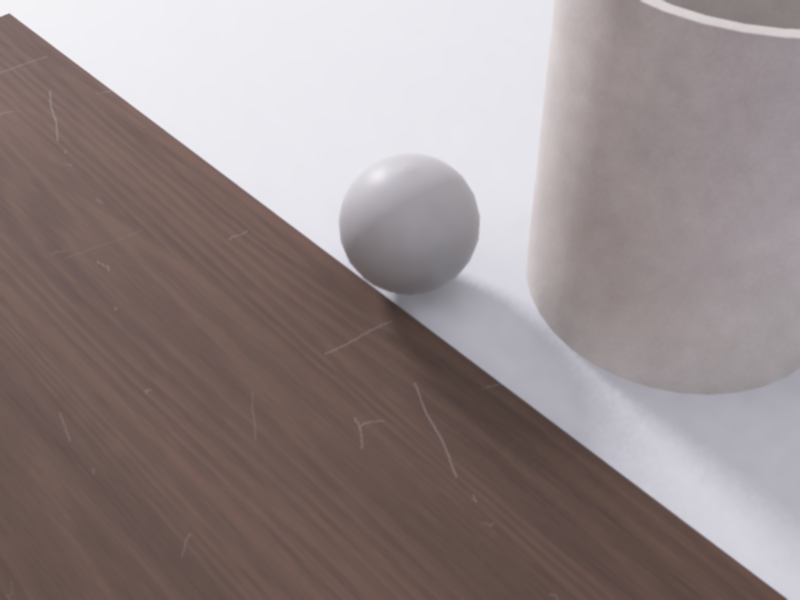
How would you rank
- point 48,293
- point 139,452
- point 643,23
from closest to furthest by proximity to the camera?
point 643,23 → point 139,452 → point 48,293

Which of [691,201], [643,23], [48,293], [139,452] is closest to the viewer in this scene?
[643,23]

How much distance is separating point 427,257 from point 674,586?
10.1 cm

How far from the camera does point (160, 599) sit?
22.4 centimetres

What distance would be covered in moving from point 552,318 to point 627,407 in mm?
33

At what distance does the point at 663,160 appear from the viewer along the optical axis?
8.48 inches

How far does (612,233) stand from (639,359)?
4.0 centimetres

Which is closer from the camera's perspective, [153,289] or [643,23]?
[643,23]

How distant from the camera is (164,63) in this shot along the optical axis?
0.376 m

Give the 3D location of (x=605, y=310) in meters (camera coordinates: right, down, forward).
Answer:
(0.053, 0.003, 0.255)

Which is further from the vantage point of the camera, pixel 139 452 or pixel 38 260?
pixel 38 260

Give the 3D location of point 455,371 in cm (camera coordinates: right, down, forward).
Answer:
(1.5, 1.9, 26.8)

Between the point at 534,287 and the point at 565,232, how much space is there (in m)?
0.034

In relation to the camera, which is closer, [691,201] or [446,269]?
[691,201]

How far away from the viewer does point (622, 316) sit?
0.830ft

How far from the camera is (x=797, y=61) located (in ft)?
0.622

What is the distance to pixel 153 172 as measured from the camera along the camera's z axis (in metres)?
0.329

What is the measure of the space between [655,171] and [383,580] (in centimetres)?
11.0

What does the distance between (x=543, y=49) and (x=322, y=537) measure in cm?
22.2

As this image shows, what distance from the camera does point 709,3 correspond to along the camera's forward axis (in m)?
0.275

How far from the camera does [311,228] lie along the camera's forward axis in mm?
311

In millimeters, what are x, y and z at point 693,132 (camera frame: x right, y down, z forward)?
(61, -35, 207)

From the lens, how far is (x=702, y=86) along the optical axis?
199 mm
